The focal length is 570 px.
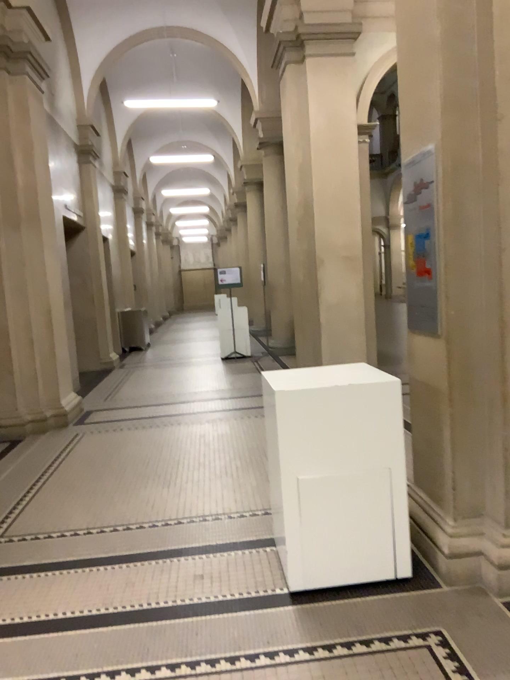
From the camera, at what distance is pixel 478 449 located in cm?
273

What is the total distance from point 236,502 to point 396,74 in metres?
2.83

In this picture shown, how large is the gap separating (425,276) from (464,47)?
1040 millimetres

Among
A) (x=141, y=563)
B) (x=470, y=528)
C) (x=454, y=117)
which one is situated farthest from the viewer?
(x=141, y=563)

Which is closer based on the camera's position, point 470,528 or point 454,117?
point 454,117

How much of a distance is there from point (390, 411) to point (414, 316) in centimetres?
59

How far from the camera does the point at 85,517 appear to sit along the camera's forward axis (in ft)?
12.4

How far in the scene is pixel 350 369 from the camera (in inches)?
113

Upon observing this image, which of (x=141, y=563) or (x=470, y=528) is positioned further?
(x=141, y=563)

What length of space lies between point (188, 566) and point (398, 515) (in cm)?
116

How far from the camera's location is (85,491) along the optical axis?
14.0 ft

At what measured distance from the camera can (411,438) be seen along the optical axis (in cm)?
312

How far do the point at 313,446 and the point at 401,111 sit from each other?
71.4 inches

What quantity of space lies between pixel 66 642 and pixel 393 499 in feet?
5.23

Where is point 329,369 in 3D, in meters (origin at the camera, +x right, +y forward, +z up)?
(0.37, 2.90, -0.16)

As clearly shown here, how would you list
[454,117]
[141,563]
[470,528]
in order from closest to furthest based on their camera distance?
[454,117], [470,528], [141,563]

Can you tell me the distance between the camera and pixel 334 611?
2.56 metres

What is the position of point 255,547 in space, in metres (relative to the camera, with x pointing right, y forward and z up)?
(-0.01, 3.22, -1.19)

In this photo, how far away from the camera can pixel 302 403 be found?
263 cm

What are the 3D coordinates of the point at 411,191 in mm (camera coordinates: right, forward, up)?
(767, 2803, 723)

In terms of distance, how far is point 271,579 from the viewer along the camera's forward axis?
9.43 feet

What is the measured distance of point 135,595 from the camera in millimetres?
2807
